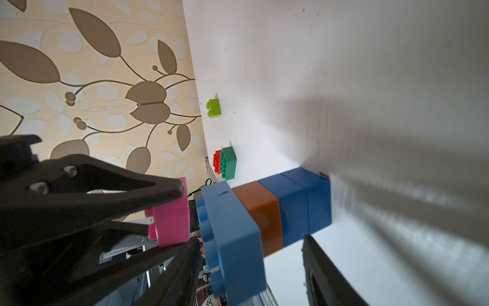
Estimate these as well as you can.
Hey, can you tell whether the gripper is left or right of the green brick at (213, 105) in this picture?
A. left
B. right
B
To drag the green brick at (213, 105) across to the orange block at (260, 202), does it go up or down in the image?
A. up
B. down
B
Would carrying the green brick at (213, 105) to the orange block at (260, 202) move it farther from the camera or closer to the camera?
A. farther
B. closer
B
